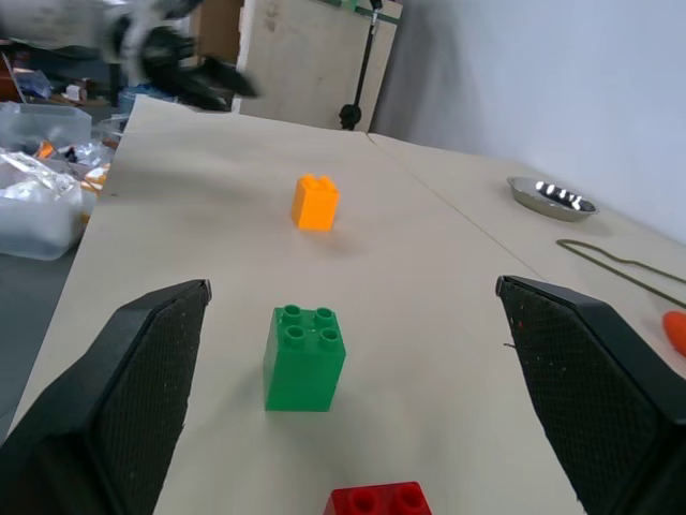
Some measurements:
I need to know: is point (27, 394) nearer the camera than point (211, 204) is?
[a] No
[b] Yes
[b]
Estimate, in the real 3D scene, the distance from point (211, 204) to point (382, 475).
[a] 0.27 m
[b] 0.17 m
[a]
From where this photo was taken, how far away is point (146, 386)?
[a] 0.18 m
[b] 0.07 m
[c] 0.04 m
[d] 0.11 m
[b]
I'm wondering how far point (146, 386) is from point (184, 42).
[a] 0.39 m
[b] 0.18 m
[a]
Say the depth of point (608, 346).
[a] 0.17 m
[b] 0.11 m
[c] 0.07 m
[c]
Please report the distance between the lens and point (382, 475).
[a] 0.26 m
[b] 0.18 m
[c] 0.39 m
[b]
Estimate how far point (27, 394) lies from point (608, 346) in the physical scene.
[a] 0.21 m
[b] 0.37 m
[a]
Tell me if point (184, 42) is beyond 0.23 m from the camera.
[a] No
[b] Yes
[b]
